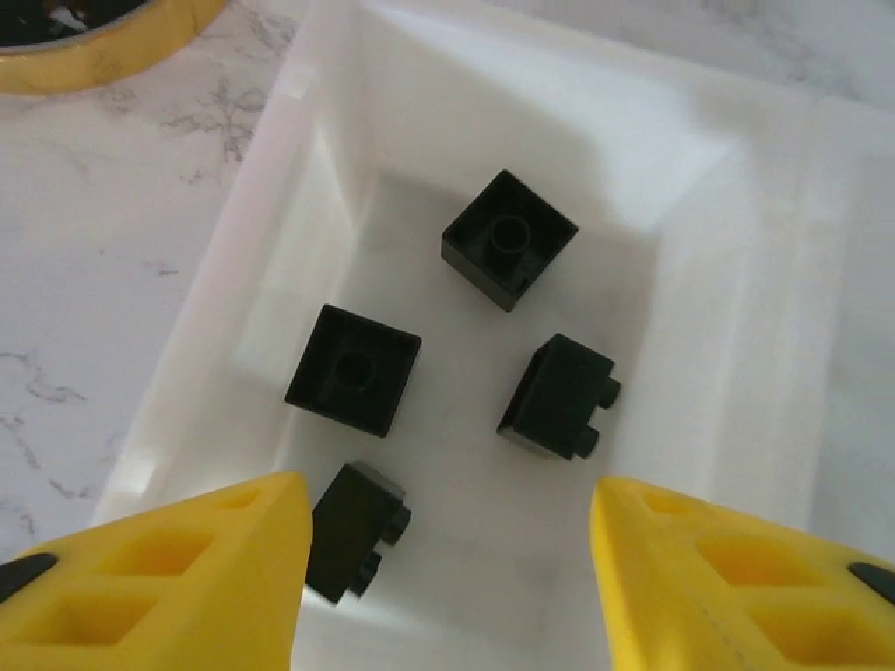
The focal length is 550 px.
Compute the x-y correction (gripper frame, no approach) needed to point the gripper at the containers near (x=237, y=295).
Left by 4.5 centimetres, then up by 2.3 centimetres
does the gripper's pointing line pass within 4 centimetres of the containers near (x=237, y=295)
No
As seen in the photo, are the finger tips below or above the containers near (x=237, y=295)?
Below
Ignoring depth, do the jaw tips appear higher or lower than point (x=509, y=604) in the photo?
Higher
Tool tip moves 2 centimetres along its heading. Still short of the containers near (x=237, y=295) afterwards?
Yes
